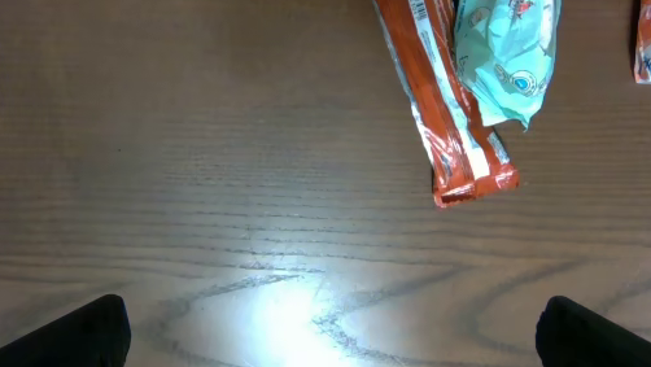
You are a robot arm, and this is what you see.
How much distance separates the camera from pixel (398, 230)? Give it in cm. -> 27.1
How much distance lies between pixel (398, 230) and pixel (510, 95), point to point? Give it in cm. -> 10.8
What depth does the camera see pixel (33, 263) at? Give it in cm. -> 25.2
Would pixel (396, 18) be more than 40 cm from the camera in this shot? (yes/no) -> No
